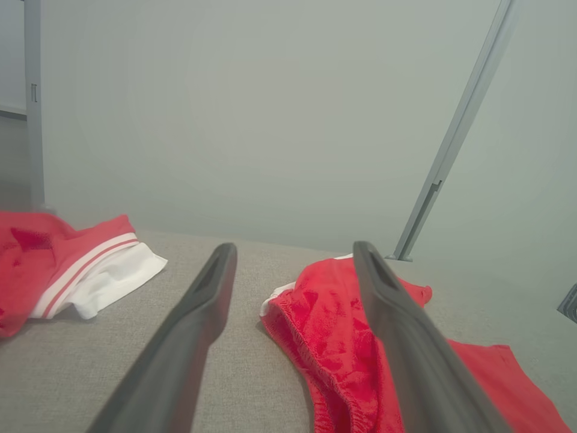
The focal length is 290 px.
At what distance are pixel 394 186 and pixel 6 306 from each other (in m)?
0.820

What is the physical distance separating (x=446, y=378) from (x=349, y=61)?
0.750 m

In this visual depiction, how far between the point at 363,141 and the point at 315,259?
16.35 inches

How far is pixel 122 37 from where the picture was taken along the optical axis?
0.594 metres

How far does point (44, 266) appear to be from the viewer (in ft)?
0.877

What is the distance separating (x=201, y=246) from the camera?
439 mm

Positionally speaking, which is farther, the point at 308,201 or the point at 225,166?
the point at 308,201

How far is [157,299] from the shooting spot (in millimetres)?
303

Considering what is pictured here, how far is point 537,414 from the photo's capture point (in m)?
0.266

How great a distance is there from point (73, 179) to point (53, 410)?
0.633 m

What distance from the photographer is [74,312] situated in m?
0.262

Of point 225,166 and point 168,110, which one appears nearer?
point 168,110

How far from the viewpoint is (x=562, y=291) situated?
119.4 centimetres

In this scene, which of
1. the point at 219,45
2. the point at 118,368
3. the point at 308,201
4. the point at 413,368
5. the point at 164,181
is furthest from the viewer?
the point at 308,201

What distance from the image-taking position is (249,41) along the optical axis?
0.636 m

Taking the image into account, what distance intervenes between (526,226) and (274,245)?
99.0 centimetres

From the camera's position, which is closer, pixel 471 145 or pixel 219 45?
pixel 219 45

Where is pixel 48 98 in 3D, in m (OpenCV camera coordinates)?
(-0.490, -0.242, 0.611)

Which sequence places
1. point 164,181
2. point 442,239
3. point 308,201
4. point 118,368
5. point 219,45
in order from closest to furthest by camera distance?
point 118,368 < point 219,45 < point 164,181 < point 308,201 < point 442,239

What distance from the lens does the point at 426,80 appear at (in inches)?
28.89

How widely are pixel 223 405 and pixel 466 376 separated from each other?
0.212 m

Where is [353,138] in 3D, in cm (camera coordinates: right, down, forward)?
(16.8, -19.9, 76.1)

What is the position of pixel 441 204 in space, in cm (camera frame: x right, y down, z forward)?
(47.0, -3.6, 88.9)
